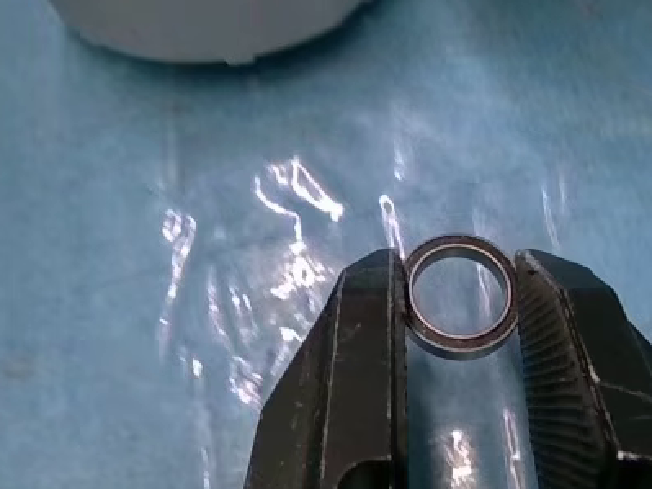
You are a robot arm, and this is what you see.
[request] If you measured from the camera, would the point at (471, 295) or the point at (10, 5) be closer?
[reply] The point at (471, 295) is closest.
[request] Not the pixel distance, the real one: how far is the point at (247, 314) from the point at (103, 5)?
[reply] Close to 68mm.
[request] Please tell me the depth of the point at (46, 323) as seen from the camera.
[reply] 130mm, roughly.
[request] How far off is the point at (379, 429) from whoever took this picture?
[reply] 64mm or so.
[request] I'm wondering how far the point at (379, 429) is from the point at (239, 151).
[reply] My estimate is 91mm.
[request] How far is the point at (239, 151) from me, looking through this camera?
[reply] 143mm.
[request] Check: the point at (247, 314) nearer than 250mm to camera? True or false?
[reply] true
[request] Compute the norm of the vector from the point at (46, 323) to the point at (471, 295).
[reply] 81mm or so.
